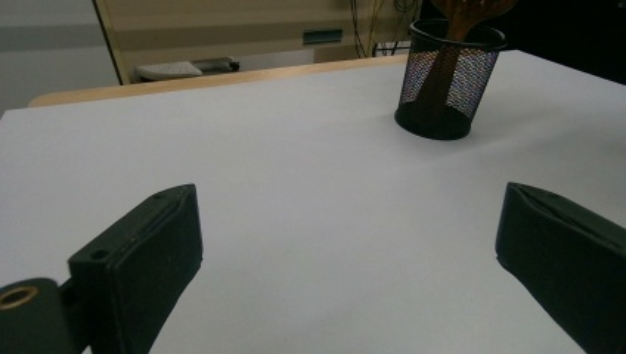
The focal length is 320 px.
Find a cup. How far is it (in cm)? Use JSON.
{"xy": [451, 65], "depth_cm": 28.8}
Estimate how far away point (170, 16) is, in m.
1.23
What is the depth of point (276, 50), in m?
1.51
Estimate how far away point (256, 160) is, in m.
0.29
